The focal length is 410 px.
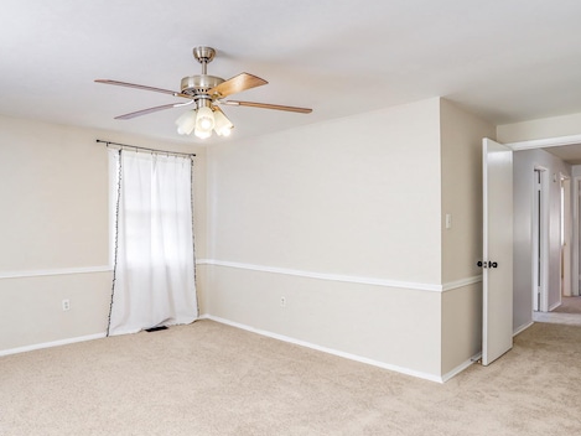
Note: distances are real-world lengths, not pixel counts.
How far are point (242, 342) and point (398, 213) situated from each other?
2.20m

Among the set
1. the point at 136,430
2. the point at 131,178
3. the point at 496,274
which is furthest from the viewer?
the point at 131,178

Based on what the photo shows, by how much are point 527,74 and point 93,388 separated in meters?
4.01

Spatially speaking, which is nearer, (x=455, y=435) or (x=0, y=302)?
(x=455, y=435)

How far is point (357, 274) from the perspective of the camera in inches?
158

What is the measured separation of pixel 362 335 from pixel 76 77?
3.25 m

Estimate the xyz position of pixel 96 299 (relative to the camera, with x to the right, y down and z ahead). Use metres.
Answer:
(-2.24, 0.94, 4.60)

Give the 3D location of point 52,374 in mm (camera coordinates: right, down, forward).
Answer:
(-2065, 1359, 3421)

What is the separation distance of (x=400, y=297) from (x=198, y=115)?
2375mm

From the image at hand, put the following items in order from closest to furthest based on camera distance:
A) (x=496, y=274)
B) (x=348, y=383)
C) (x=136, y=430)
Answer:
(x=136, y=430) < (x=348, y=383) < (x=496, y=274)

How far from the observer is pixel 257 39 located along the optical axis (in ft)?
7.66

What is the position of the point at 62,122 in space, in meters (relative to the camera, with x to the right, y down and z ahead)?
(-2.40, -1.01, 4.22)

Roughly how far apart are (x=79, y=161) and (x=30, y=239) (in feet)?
3.26

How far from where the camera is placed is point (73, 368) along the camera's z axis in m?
3.58

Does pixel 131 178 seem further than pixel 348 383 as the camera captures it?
Yes

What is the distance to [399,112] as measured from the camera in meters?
3.71

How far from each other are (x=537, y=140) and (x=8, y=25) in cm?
454

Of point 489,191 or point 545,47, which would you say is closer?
point 545,47

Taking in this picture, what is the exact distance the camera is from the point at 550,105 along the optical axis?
381cm

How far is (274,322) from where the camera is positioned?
4.76 metres

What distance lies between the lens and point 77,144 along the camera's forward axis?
4477 millimetres

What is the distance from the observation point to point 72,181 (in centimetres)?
444

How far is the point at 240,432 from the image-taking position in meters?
2.53
